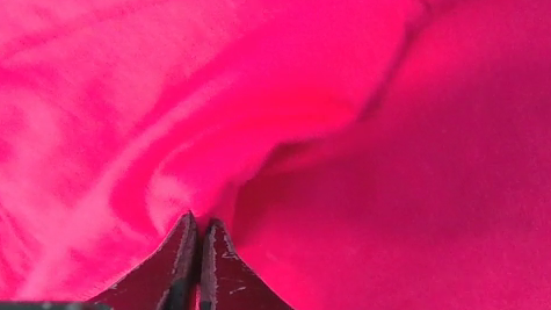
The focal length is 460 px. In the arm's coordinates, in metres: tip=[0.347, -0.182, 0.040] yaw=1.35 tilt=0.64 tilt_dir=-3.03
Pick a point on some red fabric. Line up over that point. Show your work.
Red fabric: pixel (346, 74)
Going straight down, the gripper lands at: (220, 205)
Gap right in the picture ≈ 0.041 m
Gap up in the picture ≈ 0.049 m
Picture right, in the arm's axes = (cos(yaw), sin(yaw)) = (cos(1.35), sin(1.35)) = (0.219, 0.976)
Picture up, in the arm's axes = (-sin(yaw), cos(yaw)) = (-0.976, 0.219)
Move = gap right * picture right + gap up * picture up = 0.041 * (0.219, 0.976) + 0.049 * (-0.976, 0.219) = (-0.039, 0.051) m
Target = tip + move = (0.347, -0.182) + (-0.039, 0.051) = (0.308, -0.131) m
Distance to move = sqrt((-0.039)^2 + 0.051^2) = 0.064 m
Lined up already (within 0.02 m)? 0.064 >= 0.02, so no
